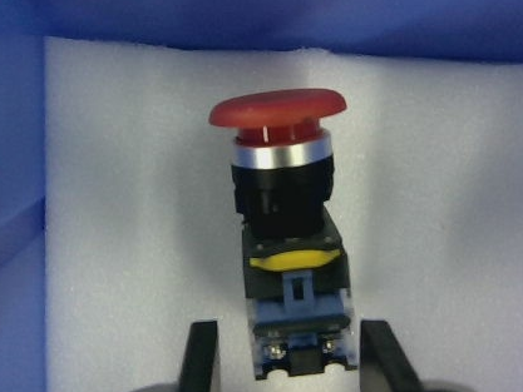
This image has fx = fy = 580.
How far is the red-capped button @ <281, 197> displaced sideways from the gripper fingers?
Answer:
0.2 cm left
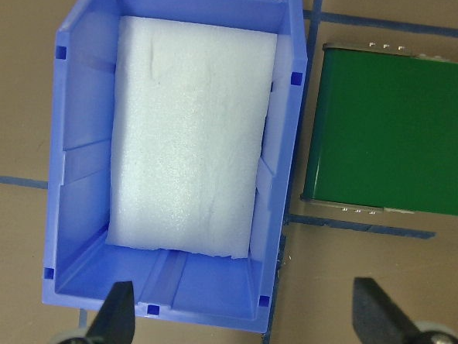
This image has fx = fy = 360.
How far is the glossy green conveyor belt @ <381, 127> displaced sideways from the gripper fingers?
Answer:
15.7 cm right
